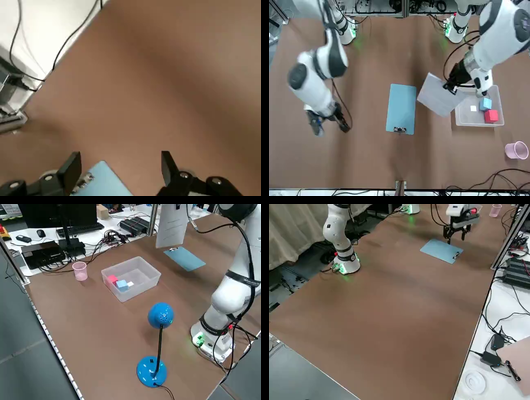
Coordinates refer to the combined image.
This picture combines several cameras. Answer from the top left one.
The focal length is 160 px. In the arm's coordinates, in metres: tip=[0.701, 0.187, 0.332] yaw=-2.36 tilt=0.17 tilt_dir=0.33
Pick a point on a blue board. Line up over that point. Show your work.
Blue board: at (102, 182)
Spot straight below the gripper: (144, 112)
Error right in the image ≈ -0.131 m
Error up in the image ≈ -0.218 m
Image right, in the arm's axes = (cos(yaw), sin(yaw)) = (cos(-2.36), sin(-2.36)) = (-0.710, -0.704)
Image up, in the arm's axes = (-sin(yaw), cos(yaw)) = (0.704, -0.710)
Move = error right × image right + error up × image up = -0.131 × (-0.710, -0.704) + (-0.218) × (0.704, -0.710) = (-0.060, 0.247) m
Target = tip + move = (0.701, 0.187) + (-0.060, 0.247) = (0.641, 0.434) m
Distance to move = √((-0.060)² + 0.247²) = 0.254 m
Lined up already (within 0.02 m)? 0.254 ≥ 0.02, so no
